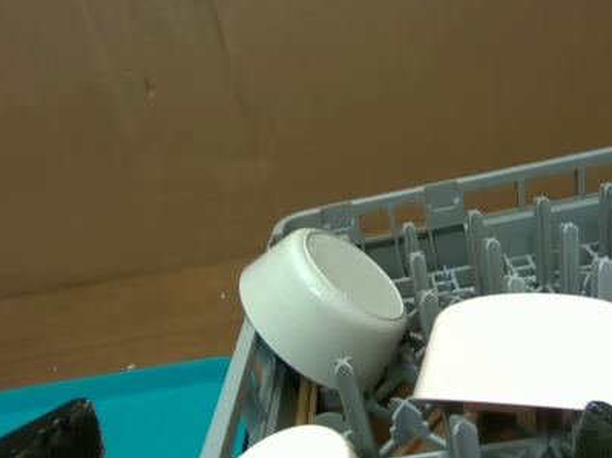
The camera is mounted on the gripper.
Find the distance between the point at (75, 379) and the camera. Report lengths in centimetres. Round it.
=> 49
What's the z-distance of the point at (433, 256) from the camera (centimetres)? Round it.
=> 45
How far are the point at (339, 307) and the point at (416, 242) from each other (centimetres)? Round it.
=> 18
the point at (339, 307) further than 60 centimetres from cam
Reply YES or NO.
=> NO.
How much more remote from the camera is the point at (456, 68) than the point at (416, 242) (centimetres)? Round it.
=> 10
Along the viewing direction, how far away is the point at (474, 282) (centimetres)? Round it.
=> 43
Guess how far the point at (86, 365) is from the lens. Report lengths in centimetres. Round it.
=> 51
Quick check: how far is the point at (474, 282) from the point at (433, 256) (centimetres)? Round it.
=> 4
